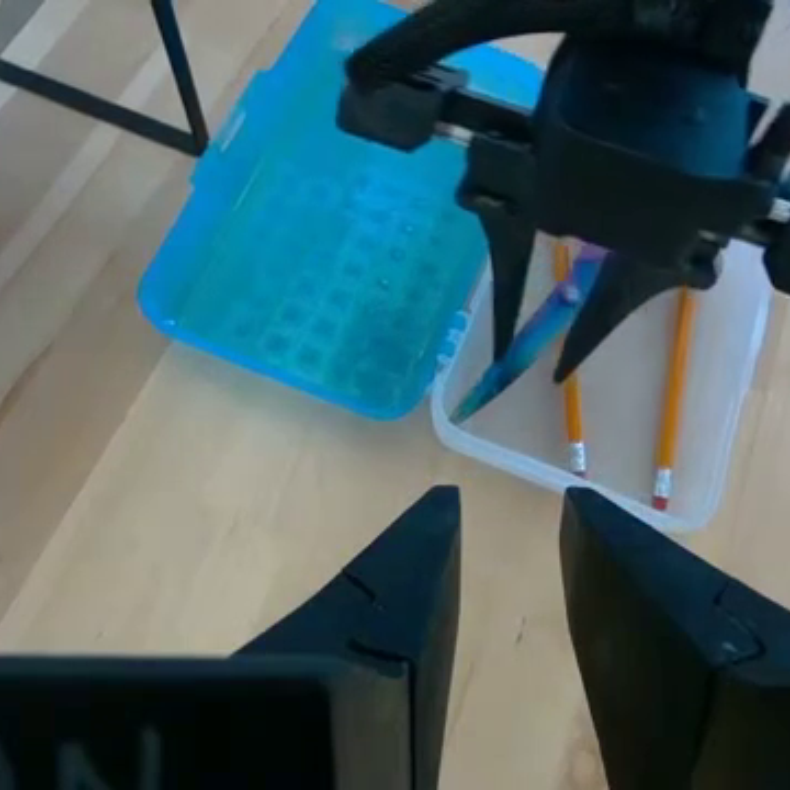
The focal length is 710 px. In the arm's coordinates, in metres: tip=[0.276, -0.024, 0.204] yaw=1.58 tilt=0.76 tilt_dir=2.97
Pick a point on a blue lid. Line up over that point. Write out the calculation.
Blue lid: at (312, 275)
Spot straight below the gripper: (393, 637)
Gap right in the image ≈ -0.045 m
Gap up in the image ≈ 0.169 m
Image right, in the arm's axes = (cos(yaw), sin(yaw)) = (cos(1.58), sin(1.58)) = (-0.009, 1.000)
Image up, in the arm's axes = (-sin(yaw), cos(yaw)) = (-1.000, -0.009)
Move = gap right × image right + gap up × image up = -0.045 × (-0.009, 1.000) + 0.169 × (-1.000, -0.009) = (-0.169, -0.047) m
Target = tip + move = (0.276, -0.024) + (-0.169, -0.047) = (0.107, -0.071) m
Length of the move = √((-0.169)² + (-0.047)²) = 0.175 m
Lined up before moving (within 0.02 m)? 0.175 ≥ 0.02, so no
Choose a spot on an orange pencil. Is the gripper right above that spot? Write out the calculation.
Orange pencil: at (668, 448)
Spot straight below the gripper: (393, 637)
Gap right in the image ≈ 0.129 m
Gap up in the image ≈ 0.087 m
Image right, in the arm's axes = (cos(yaw), sin(yaw)) = (cos(1.58), sin(1.58)) = (-0.009, 1.000)
Image up, in the arm's axes = (-sin(yaw), cos(yaw)) = (-1.000, -0.009)
Move = gap right × image right + gap up × image up = 0.129 × (-0.009, 1.000) + 0.087 × (-1.000, -0.009) = (-0.088, 0.128) m
Target = tip + move = (0.276, -0.024) + (-0.088, 0.128) = (0.188, 0.104) m
Length of the move = √((-0.088)² + 0.128²) = 0.155 m
Lined up (within 0.02 m)? 0.155 ≥ 0.02, so no
